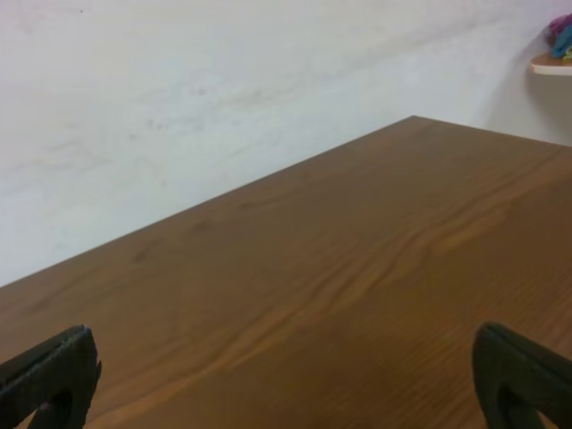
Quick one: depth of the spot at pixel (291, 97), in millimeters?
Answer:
663 mm.
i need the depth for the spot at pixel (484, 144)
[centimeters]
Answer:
57.4 cm.
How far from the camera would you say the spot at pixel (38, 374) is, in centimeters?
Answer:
7.3 cm.
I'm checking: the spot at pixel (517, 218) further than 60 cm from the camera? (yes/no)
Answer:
No.
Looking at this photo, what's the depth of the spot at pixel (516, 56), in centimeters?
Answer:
83.2 cm.
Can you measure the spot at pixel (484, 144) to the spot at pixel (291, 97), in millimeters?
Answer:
314 mm.
